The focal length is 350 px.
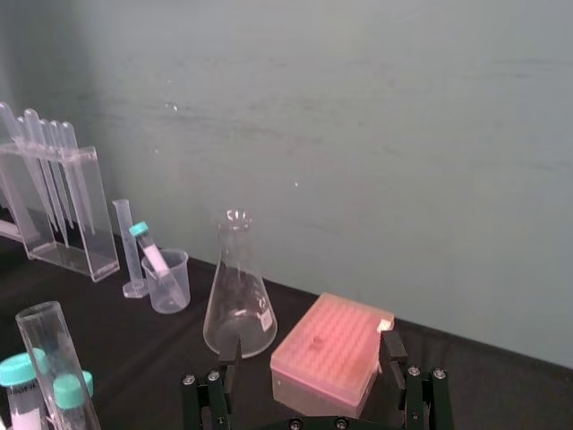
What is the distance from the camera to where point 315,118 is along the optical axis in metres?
0.681

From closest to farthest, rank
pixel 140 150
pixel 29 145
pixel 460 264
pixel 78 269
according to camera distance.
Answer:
pixel 29 145 < pixel 78 269 < pixel 460 264 < pixel 140 150

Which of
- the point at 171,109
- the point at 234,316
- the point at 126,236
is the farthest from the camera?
the point at 171,109

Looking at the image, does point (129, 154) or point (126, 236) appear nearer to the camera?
point (126, 236)

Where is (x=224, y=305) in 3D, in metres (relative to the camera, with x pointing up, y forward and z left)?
(-0.090, 0.374, 0.070)

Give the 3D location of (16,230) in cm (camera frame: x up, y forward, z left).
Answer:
(-1.9, 64.6, 50.5)

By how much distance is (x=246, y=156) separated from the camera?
78.8 cm

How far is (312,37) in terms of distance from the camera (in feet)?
2.064

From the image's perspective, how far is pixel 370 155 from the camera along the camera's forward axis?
0.657m

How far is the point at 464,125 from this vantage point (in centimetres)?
57.0

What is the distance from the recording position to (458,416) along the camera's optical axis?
0.331 meters

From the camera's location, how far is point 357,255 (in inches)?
29.39

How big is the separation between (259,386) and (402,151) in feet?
1.511

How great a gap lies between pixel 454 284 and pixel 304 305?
353 mm

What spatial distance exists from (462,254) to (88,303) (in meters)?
0.615

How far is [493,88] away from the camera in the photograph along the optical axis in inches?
21.02

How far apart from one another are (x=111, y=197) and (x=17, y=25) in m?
0.538

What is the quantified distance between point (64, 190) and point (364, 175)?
0.506 m

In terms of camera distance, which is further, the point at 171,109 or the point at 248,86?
the point at 171,109

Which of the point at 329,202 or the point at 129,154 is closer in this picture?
the point at 329,202

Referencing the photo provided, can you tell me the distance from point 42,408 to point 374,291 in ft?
2.087

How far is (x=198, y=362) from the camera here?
38.5 centimetres

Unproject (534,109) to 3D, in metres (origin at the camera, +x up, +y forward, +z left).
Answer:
(0.165, 0.520, -0.365)
